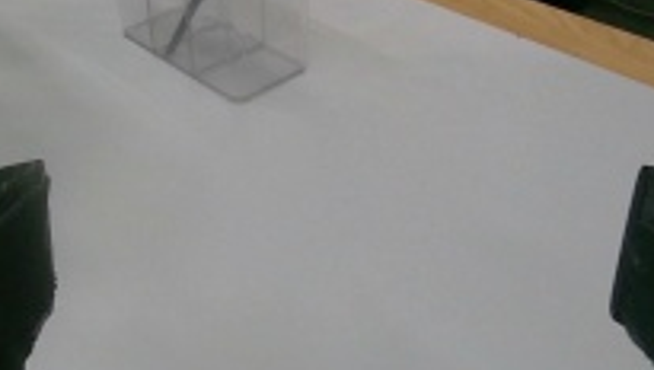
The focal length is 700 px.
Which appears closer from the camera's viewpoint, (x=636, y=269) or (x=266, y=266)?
(x=636, y=269)

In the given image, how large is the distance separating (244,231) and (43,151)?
12.6 centimetres

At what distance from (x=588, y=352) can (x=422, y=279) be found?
6.9cm

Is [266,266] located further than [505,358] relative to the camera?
Yes

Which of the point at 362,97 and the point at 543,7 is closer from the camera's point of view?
the point at 362,97

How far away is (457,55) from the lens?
0.45 metres

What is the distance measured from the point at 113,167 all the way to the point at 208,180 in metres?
0.05

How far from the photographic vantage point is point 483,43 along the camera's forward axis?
460mm

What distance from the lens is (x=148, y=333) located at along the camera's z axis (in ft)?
0.90

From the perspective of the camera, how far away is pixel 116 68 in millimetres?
426

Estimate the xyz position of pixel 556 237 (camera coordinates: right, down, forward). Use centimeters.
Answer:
(10.2, 2.3, 32.3)

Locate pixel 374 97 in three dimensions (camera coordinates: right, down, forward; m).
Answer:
(0.027, -0.051, 0.408)

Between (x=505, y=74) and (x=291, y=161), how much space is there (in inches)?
6.07

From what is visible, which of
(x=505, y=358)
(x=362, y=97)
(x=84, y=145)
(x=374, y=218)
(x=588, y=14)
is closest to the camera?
(x=505, y=358)

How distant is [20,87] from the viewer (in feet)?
1.33

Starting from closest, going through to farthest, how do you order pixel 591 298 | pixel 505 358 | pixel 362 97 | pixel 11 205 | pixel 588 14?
pixel 11 205 < pixel 505 358 < pixel 591 298 < pixel 362 97 < pixel 588 14

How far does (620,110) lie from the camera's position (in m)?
0.41

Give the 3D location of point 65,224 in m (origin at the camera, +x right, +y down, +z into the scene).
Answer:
(-0.123, 0.019, 0.317)

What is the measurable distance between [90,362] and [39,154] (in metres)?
0.14

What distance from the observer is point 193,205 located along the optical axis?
331 millimetres

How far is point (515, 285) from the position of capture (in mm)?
300

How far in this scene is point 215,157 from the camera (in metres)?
0.36

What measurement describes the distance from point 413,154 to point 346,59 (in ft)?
0.34
